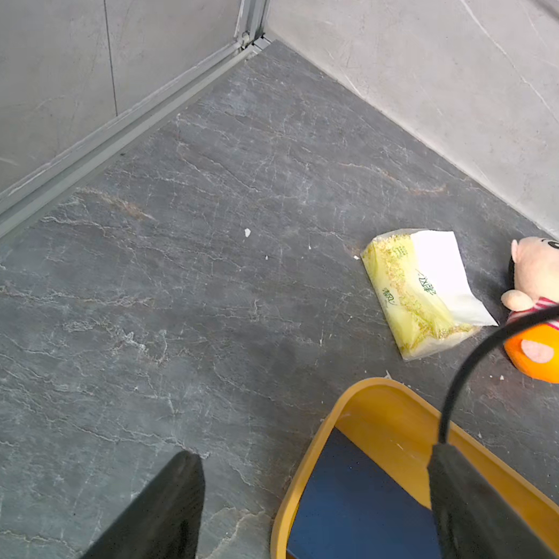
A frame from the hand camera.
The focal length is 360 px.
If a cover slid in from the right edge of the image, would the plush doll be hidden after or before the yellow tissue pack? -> before
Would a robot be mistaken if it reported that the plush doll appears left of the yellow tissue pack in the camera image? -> yes
